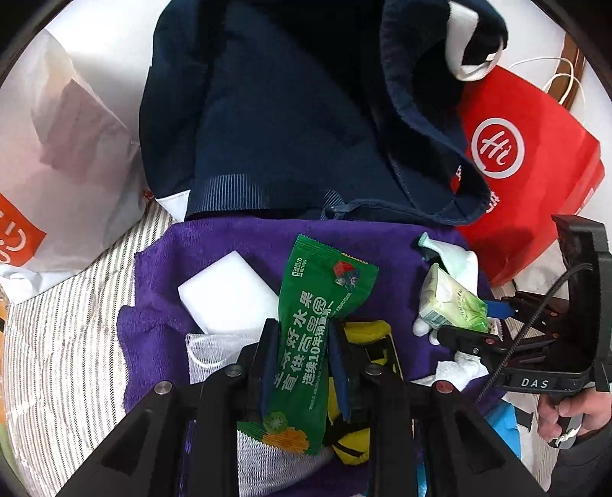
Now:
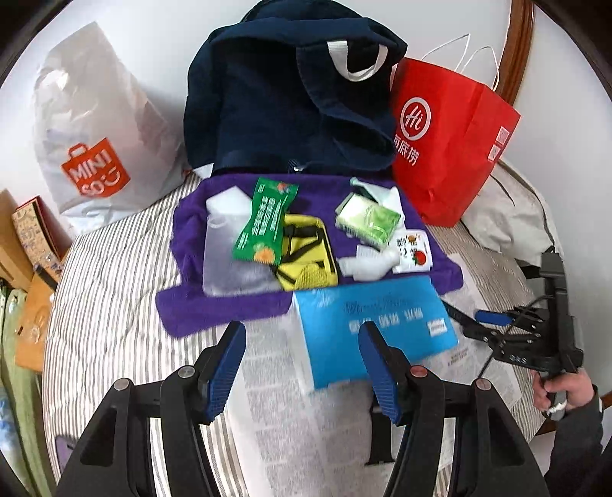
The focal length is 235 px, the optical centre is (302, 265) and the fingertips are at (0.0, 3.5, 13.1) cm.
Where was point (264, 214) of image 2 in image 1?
[301, 338]
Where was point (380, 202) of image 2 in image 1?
[454, 276]
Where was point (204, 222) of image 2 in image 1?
[180, 342]
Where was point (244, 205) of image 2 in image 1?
[259, 306]
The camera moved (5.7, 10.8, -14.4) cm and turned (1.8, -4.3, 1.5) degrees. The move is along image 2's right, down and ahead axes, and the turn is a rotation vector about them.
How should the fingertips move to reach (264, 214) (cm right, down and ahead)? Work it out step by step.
Same point in image 1: (301, 338)
Lens distortion: small
With the camera's turn undone = (301, 338) rotated by (-1.8, 4.3, -1.5) degrees = (321, 346)
Parallax in y = 346 - 214 = 132 px
Pixels from centre = 346 - 265 = 81 px
Depth = (focal length × move down - pixels from centre × move ahead) / parallax = (235 × 10.8 - 81 × (-14.4)) / 132 = (2538 - (-1166.4)) / 132 = 3704.4 / 132 = 28.1 cm
Right of the camera = (x - centre x) × depth / focal length = (264 - 302) × 28.1 / 235 = -4.5 cm
Down from the camera = (y - centre y) × depth / focal length = (214 - 265) × 28.1 / 235 = -6.1 cm
From the fingertips = (right, down, depth) - fingertips = (-4.5, -6.1, 28.1) - (0.0, 3.5, 13.1) = (-4.5, -9.6, 15.0) cm
Between the fingers? no
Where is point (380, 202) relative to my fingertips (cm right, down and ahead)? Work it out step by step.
Same point in image 1: (454, 276)
Lens distortion: too large to triangulate
Depth ≈ 31.9 cm
Right of the camera ≈ 11.4 cm
Down from the camera ≈ -9.1 cm
From the fingertips = (right, down, depth) - fingertips = (11.4, -9.1, 31.9) - (0.0, 3.5, 13.1) = (11.4, -12.6, 18.8) cm
Between the fingers? no
